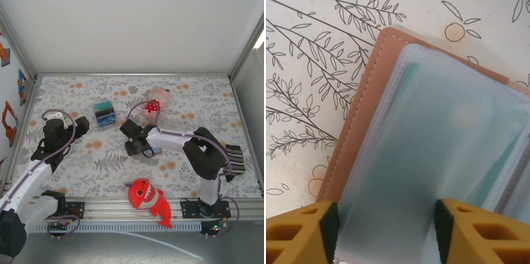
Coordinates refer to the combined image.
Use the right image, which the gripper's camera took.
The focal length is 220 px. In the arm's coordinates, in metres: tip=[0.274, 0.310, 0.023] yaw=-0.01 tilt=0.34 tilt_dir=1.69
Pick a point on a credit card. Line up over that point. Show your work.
Credit card: pixel (409, 72)
Where the gripper would land: (387, 206)
Error right in the image ≈ 0.009 m
Error up in the image ≈ 0.058 m
Image right, in the arm's axes = (cos(yaw), sin(yaw)) = (cos(-0.01), sin(-0.01)) = (1.000, -0.010)
Image up, in the arm's axes = (-sin(yaw), cos(yaw)) = (0.010, 1.000)
Move = error right * image right + error up * image up = 0.009 * (1.000, -0.010) + 0.058 * (0.010, 1.000) = (0.010, 0.058) m
New position = tip + move = (0.274, 0.310) + (0.010, 0.058) = (0.284, 0.368) m
Length of the move = sqrt(0.010^2 + 0.058^2) = 0.059 m
Lined up before the move (within 0.02 m)? 0.059 >= 0.02, so no
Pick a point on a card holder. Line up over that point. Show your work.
Card holder: pixel (366, 112)
Where the gripper would land: (387, 206)
Error right in the image ≈ -0.009 m
Error up in the image ≈ 0.042 m
Image right, in the arm's axes = (cos(yaw), sin(yaw)) = (cos(-0.01), sin(-0.01)) = (1.000, -0.010)
Image up, in the arm's axes = (-sin(yaw), cos(yaw)) = (0.010, 1.000)
Move = error right * image right + error up * image up = -0.009 * (1.000, -0.010) + 0.042 * (0.010, 1.000) = (-0.009, 0.042) m
New position = tip + move = (0.274, 0.310) + (-0.009, 0.042) = (0.265, 0.352) m
Length of the move = sqrt((-0.009)^2 + 0.042^2) = 0.043 m
Lined up before the move (within 0.02 m)? 0.043 >= 0.02, so no
